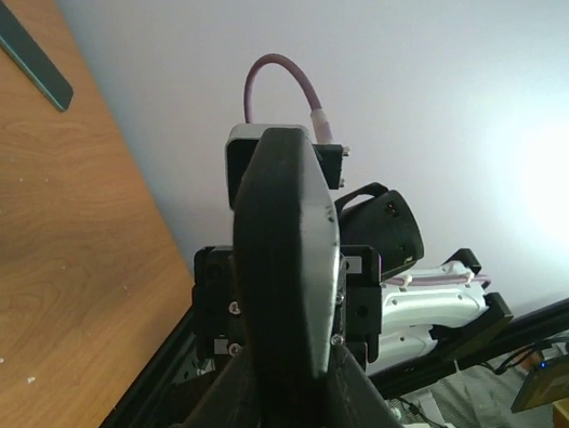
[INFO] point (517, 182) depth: 754 mm
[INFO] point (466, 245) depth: 780 mm
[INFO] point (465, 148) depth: 752 mm
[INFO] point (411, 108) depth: 749 mm
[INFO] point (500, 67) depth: 726 mm
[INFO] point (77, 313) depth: 443 mm
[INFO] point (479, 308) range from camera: 442 mm
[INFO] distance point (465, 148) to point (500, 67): 148 mm
